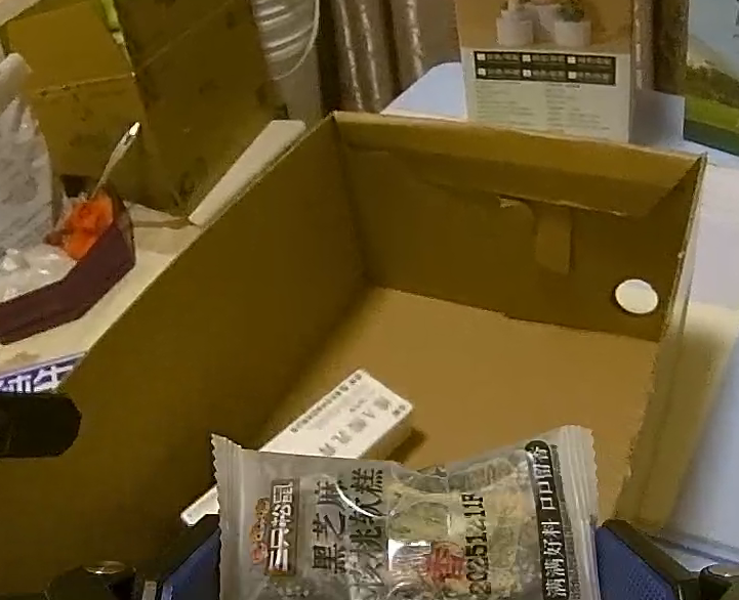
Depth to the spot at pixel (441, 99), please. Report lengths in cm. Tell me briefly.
The depth of the spot at pixel (441, 99) is 70.3 cm.
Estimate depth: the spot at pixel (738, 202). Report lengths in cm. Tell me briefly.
From the lens, the spot at pixel (738, 202) is about 52.2 cm away.
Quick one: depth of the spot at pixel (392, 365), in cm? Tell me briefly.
In this image, the depth of the spot at pixel (392, 365) is roughly 45.3 cm.
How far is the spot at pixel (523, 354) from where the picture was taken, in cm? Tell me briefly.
Along the camera's viewing axis, the spot at pixel (523, 354) is 44.1 cm out.
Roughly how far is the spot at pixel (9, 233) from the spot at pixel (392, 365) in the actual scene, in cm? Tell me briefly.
The distance from the spot at pixel (9, 233) to the spot at pixel (392, 365) is 84.1 cm.
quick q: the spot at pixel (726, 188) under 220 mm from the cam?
No
